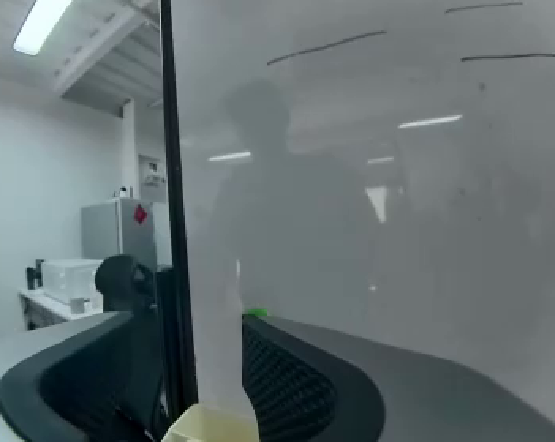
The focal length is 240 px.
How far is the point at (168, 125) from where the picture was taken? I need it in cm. Its depth is about 25.6 centimeters.
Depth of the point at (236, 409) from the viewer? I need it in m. 0.239 meters.
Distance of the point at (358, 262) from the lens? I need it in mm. Maybe 217 millimeters.
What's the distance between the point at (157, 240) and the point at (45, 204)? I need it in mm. That's roughly 1229 millimeters.
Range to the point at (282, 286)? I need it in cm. The point at (282, 286) sits about 23.1 centimeters away.
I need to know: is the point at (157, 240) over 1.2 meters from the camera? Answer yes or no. yes
